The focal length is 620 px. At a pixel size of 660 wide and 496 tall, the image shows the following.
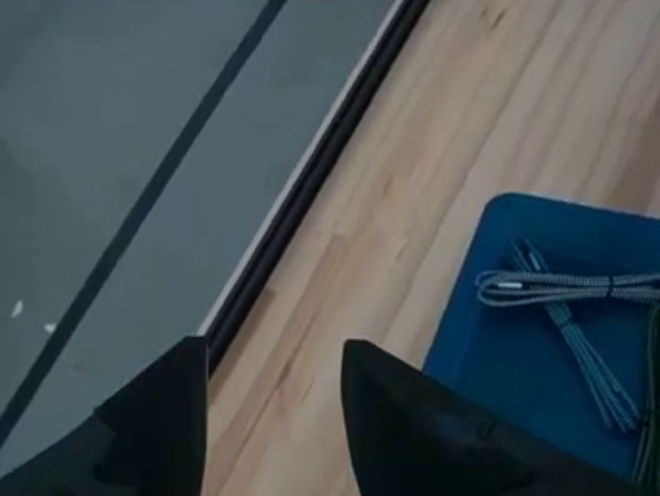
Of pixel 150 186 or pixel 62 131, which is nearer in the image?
pixel 150 186

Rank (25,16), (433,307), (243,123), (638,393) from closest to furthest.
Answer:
(638,393) < (433,307) < (243,123) < (25,16)

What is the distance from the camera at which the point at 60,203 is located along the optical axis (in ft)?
6.901

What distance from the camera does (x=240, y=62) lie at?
2127 millimetres

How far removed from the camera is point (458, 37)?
68.7 centimetres

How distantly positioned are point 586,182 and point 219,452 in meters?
0.396

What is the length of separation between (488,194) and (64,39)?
252.6 cm

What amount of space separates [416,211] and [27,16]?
284.7 centimetres

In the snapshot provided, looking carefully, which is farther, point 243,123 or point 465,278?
point 243,123

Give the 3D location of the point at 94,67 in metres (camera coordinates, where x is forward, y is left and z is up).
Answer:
(2.410, 0.951, 0.732)

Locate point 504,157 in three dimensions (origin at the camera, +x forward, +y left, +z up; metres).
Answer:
(0.603, -0.156, 0.082)

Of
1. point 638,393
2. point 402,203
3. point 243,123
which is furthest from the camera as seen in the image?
point 243,123

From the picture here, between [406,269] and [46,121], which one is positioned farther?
[46,121]

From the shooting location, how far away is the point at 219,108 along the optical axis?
2055mm

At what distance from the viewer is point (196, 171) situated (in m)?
1.953

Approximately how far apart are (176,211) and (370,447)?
6.147 ft

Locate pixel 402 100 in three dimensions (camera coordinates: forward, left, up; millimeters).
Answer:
(671, -73, 153)

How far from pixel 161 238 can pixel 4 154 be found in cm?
99.8

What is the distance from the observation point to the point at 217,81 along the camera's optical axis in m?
2.122

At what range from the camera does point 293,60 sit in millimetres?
2044

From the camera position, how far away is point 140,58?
2330 millimetres

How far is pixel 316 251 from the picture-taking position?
2.022 ft

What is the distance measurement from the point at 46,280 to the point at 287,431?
167.4 centimetres
